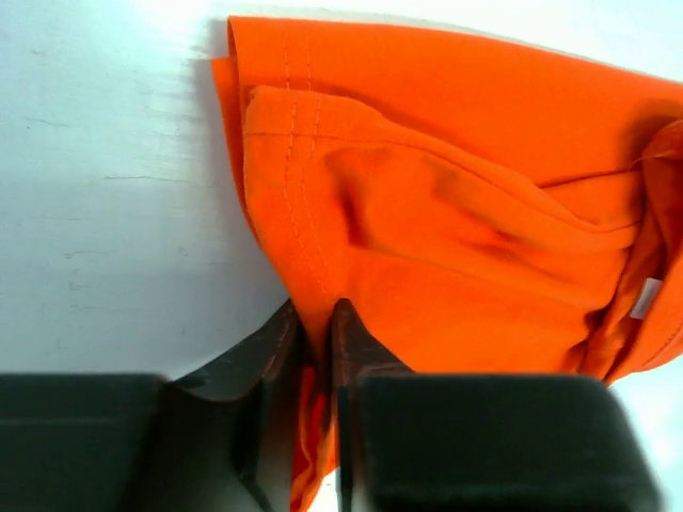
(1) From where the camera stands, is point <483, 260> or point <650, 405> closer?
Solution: Point <483, 260>.
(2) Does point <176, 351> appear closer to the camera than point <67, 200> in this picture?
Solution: No.
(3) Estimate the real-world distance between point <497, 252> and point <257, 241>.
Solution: 10.5cm.
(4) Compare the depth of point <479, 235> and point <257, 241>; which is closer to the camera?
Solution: Point <257, 241>.
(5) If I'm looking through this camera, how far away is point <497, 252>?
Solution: 18.0cm.
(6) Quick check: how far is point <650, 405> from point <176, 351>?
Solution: 38.1cm.
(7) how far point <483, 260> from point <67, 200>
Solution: 15.0cm.
